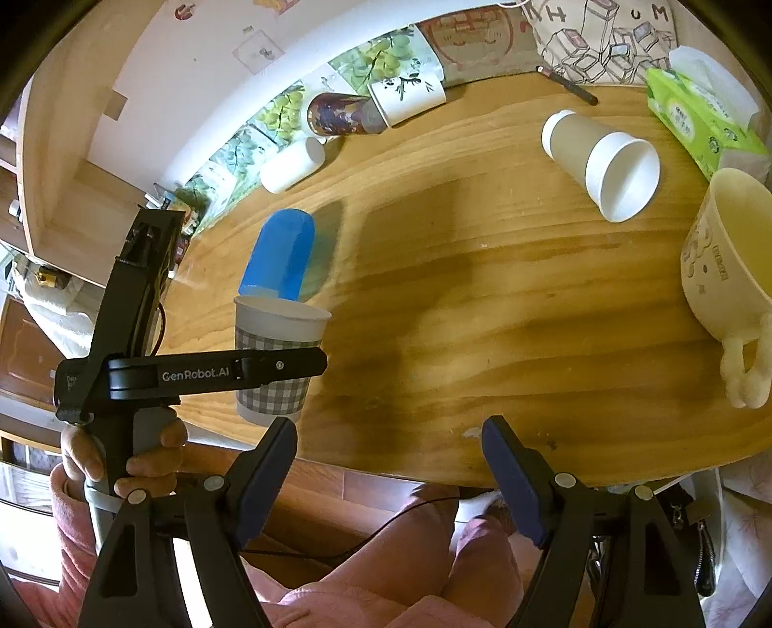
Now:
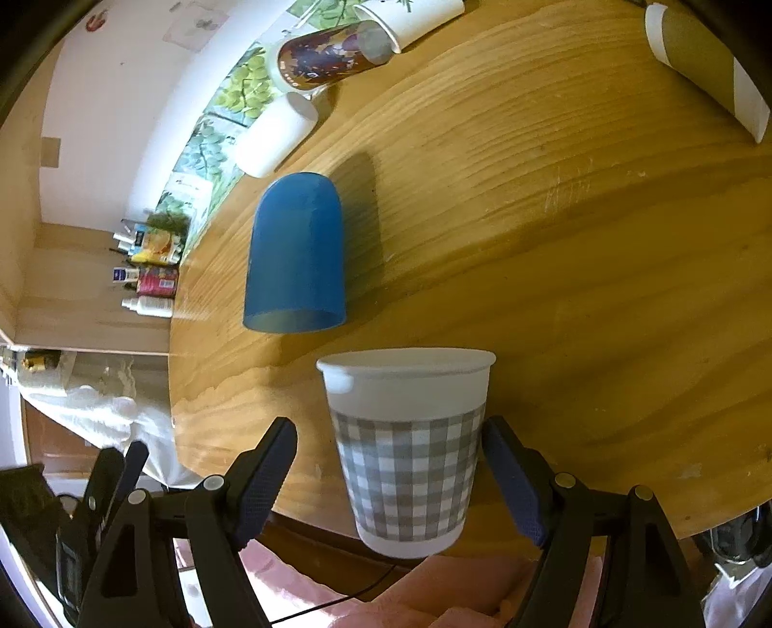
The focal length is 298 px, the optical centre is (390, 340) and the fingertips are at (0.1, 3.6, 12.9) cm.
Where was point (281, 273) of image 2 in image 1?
[267, 267]
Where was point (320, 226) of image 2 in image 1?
[299, 244]
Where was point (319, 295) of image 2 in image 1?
[286, 288]
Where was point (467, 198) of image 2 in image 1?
[382, 247]
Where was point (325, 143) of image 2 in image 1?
[322, 185]
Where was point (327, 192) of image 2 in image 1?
[308, 224]
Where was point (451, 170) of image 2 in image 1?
[381, 227]
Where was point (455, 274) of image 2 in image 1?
[360, 289]
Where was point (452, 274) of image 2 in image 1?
[358, 289]
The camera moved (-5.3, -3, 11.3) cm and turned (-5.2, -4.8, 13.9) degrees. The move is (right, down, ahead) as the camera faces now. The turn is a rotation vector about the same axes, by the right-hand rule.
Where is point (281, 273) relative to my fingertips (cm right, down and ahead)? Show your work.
Same point in image 1: (267, 267)
Lens distortion: small
With the camera's turn undone = (267, 267) rotated by (5.2, 4.8, -13.9) degrees = (276, 270)
Parallax in x = 276 − 281 = -5 px, too small to triangulate
Depth ≈ 15.8 cm
Right of the camera ≈ -6.2 cm
Down from the camera ≈ -3.8 cm
From the fingertips = (right, down, depth) − fingertips = (-6.2, -3.8, 15.8) − (0.1, 3.6, 12.9) = (-6.3, -7.4, 2.9) cm
Would the fingertips close on that exact spot? no
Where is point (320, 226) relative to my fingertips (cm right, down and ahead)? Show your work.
Same point in image 1: (299, 244)
Lens distortion: too large to triangulate
Depth ≈ 16.8 cm
Right of the camera ≈ -4.2 cm
Down from the camera ≈ -6.9 cm
From the fingertips = (right, down, depth) − fingertips = (-4.2, -6.9, 16.8) − (0.1, 3.6, 12.9) = (-4.3, -10.5, 3.9) cm
Would the fingertips close on that exact spot? no
